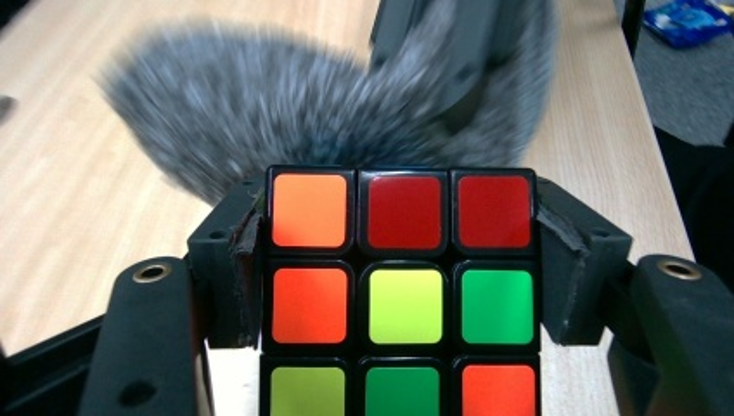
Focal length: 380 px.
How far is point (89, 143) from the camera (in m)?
0.29
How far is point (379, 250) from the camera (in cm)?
7.2
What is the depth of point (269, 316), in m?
0.07
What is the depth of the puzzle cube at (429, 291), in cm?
7.0
